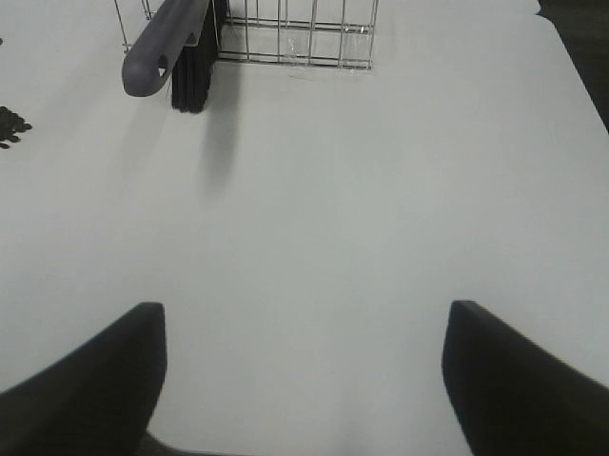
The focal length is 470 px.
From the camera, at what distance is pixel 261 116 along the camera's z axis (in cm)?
52.1

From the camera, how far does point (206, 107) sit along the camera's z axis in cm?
52.6

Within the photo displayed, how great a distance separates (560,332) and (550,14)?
1.650ft

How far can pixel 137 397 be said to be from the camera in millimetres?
100

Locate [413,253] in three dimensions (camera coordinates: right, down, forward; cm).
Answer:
(9.5, 3.6, 41.7)

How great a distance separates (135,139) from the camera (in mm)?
491

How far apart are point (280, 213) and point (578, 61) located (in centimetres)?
45.0

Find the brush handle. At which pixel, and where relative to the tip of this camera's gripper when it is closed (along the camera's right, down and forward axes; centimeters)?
[156,47], offset (-11.0, -15.4, 23.6)

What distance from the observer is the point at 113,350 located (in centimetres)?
9.1

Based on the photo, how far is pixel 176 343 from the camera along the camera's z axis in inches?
14.10

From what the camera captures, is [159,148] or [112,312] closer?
[112,312]

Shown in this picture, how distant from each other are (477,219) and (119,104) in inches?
15.41

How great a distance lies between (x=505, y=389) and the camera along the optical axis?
9.0 centimetres

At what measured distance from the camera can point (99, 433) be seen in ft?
0.274

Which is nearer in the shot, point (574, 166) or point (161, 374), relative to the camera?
point (161, 374)

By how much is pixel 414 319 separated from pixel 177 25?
0.304 m

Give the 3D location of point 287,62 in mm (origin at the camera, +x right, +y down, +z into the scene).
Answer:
(-21, -183, 584)

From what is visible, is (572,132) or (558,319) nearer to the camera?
(558,319)
